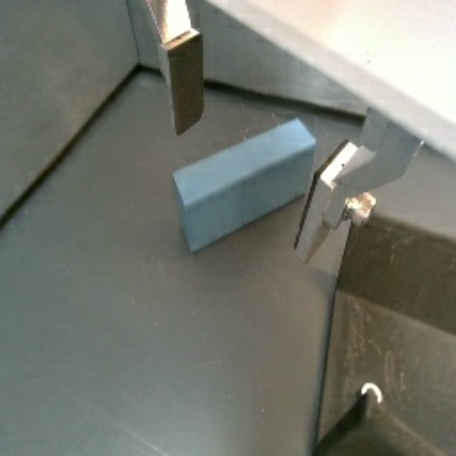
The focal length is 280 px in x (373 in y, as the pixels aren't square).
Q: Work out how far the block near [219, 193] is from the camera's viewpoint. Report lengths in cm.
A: That's 18 centimeters.
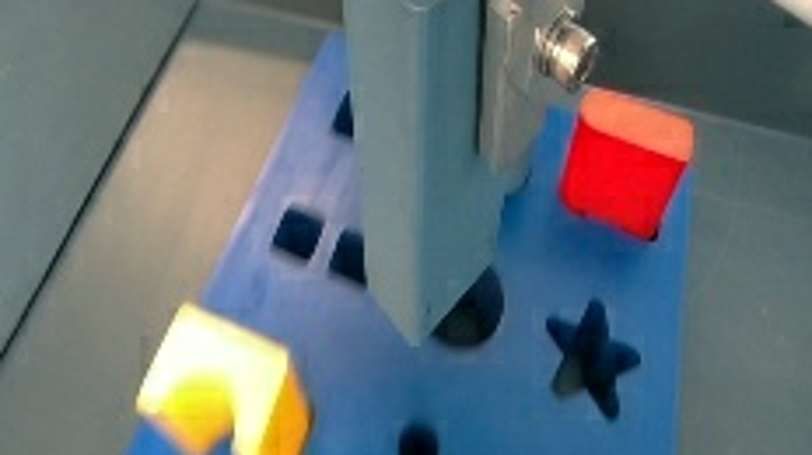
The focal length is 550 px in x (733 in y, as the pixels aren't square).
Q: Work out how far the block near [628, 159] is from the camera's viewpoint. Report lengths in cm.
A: That's 26 centimeters.
